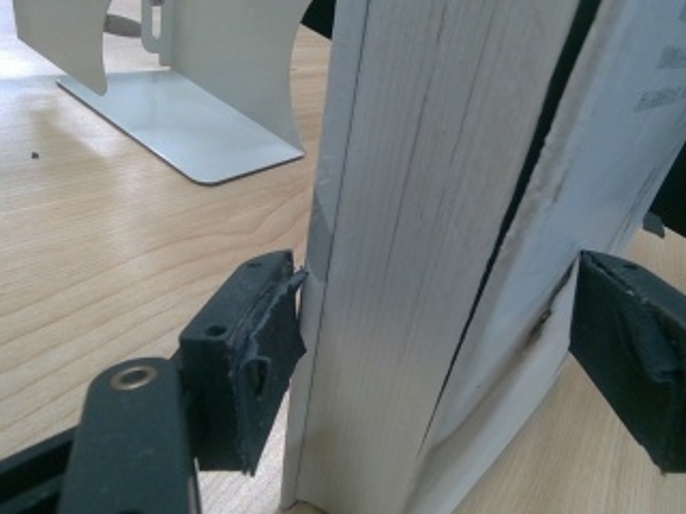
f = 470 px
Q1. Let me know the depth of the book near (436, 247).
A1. Approximately 7.2 cm

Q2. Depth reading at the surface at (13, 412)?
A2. Approximately 14.6 cm

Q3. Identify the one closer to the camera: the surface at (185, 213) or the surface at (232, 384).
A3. The surface at (232, 384)

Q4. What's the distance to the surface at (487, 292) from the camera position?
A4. Approximately 7.1 cm

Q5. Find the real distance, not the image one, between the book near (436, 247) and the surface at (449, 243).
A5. Approximately 0.2 cm

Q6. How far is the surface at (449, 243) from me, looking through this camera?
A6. Approximately 7.1 cm

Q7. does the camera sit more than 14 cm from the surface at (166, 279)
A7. Yes

